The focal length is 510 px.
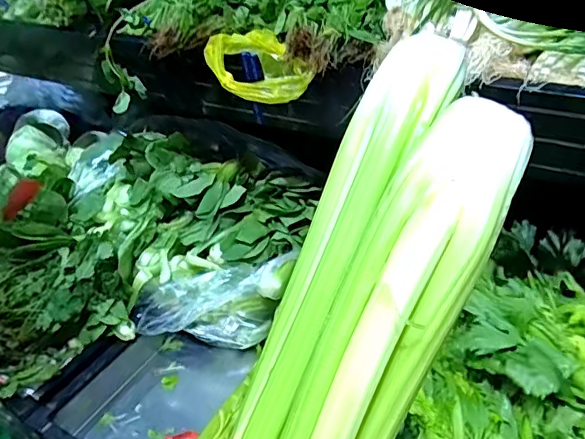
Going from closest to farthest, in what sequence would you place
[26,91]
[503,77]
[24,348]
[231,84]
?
[503,77] → [231,84] → [24,348] → [26,91]

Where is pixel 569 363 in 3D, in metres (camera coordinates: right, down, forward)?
(0.332, 0.172, 0.611)

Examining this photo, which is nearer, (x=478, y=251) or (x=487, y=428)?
(x=478, y=251)

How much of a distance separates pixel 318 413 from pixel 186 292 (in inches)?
26.87

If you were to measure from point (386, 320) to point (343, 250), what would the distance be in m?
0.033

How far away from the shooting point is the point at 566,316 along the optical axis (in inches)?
25.90

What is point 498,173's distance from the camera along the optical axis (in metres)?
0.189

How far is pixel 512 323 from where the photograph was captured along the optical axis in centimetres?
71.0

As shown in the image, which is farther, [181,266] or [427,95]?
[181,266]

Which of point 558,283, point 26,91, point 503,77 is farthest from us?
point 26,91

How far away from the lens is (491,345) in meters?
0.698

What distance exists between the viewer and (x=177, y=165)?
92.1 cm

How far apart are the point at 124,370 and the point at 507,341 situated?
60.4cm

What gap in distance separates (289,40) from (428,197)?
0.520 meters

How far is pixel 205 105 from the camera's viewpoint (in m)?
0.856

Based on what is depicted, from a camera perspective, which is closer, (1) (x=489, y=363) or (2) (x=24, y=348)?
(1) (x=489, y=363)

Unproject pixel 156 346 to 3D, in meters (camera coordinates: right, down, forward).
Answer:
(-0.244, 0.228, 0.916)

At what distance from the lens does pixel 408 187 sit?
189 mm

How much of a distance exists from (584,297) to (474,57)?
0.411 metres

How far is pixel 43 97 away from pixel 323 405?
174.6 cm

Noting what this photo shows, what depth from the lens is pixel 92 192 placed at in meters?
1.061

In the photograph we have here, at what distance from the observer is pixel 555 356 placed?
0.620 m

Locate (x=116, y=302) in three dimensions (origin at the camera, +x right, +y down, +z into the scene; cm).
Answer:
(-30.4, 14.4, 88.4)
